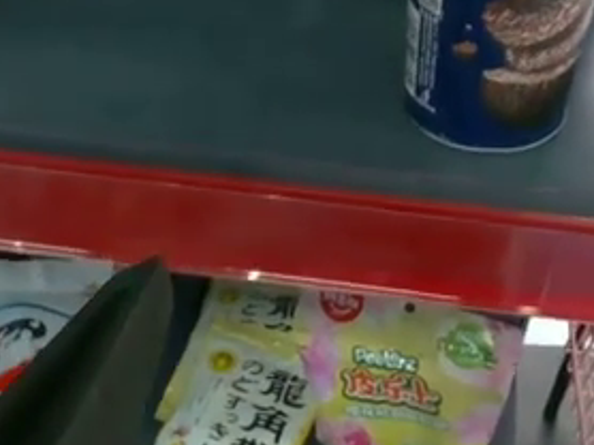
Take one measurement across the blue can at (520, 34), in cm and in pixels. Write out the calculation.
True span ≈ 6.1 cm
Edges: (406, 31), (585, 37)
Apparent span = √((585 − 406)² + (37 − 31)²) = 179 px
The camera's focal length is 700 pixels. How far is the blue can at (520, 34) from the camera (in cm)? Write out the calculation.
Depth = focal length × true span / apparent span = 700 × 6.1 / 179 = 23.9 cm
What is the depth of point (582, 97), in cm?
28.4
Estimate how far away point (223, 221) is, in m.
0.261
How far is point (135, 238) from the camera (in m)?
0.269
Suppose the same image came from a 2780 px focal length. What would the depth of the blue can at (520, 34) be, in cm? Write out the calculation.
Depth = focal length × true span / apparent span = 2780 × 6.1 / 179 = 94.7 cm
